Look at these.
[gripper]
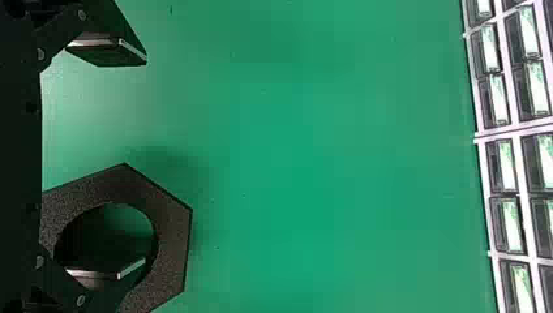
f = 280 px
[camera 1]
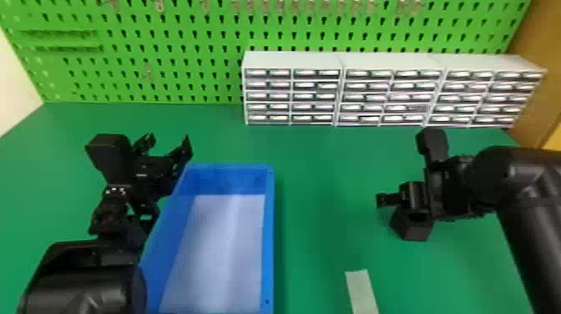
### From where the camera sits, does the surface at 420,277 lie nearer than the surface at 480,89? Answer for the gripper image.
yep

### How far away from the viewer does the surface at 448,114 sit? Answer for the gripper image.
40.2cm

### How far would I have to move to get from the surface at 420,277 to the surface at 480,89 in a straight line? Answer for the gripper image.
28.6cm

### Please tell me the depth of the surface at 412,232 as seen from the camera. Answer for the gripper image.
34.6cm

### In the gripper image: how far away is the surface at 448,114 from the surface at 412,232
18.3cm

